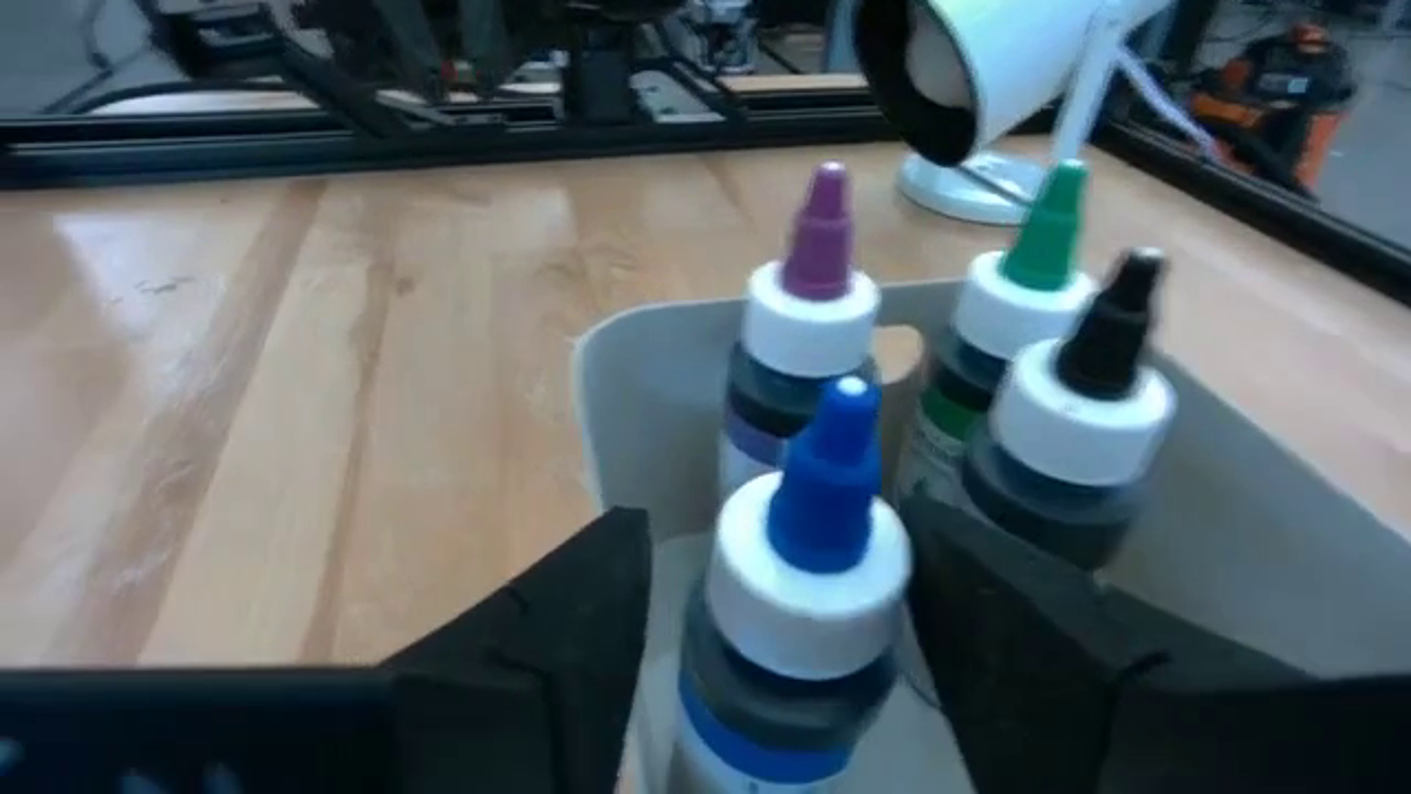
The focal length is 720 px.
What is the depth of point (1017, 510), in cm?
13.0
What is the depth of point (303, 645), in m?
0.190
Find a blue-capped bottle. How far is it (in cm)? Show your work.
Location: (785, 680)
Endpoints: (705, 575), (902, 603)
Size in pixels = sqrt((902 - 705)^2 + (603 - 575)^2) = 199 px
Actual size: about 2.6 cm
Distance = focal length * actual size / size in pixels = 720 * 2.6 / 199 = 9.4 cm
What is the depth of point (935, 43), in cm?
37.1
